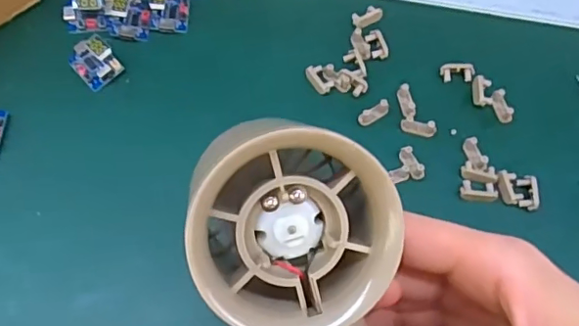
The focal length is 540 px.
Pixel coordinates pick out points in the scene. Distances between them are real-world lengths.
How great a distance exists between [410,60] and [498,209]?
0.102 metres

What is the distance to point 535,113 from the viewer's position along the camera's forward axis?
314 millimetres

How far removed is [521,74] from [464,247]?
0.176m

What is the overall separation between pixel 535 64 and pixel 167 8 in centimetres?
22.1

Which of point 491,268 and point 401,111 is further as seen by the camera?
point 401,111

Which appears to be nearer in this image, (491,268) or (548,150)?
(491,268)

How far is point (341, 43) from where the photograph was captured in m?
0.334

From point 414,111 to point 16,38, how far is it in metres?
0.238

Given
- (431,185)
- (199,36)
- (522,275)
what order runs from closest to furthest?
(522,275)
(431,185)
(199,36)

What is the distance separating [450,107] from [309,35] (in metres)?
0.095

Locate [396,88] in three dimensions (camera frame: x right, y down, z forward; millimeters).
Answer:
(62, -42, 321)

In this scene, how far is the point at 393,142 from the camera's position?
0.309 metres

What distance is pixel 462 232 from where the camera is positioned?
0.621 feet

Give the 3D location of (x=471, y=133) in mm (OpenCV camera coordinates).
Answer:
(102, -16, 309)

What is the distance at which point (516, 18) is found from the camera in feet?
1.144

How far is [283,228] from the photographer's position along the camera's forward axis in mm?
153

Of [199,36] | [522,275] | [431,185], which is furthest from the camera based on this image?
[199,36]

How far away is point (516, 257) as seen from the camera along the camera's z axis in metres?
0.181

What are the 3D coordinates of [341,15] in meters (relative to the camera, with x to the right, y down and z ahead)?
(0.032, -0.090, 0.343)

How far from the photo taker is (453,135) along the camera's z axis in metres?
0.309

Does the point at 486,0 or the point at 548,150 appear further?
the point at 486,0

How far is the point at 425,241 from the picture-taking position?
7.50 inches

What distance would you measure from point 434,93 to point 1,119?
0.245 meters
